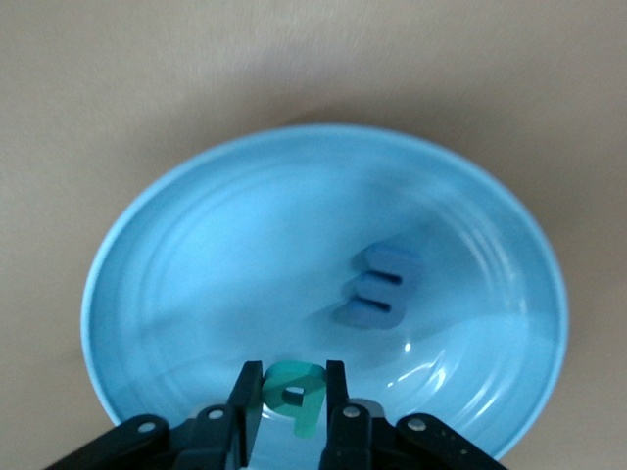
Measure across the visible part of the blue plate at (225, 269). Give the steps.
True span ≈ 18.1 cm
Opposite edges: (94, 261), (565, 304)
Span in the image = √((565 − 94)² + (304 − 261)²) = 473 px
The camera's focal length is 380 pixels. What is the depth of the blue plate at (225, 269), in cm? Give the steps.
Depth = focal length × true span / span in the image = 380 × 18.1 / 473 = 14.5 cm
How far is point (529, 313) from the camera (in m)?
0.156
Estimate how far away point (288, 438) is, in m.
0.192
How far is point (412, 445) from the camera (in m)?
0.102
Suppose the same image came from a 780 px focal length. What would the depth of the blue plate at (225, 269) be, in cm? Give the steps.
Depth = focal length × true span / span in the image = 780 × 18.1 / 473 = 29.8 cm
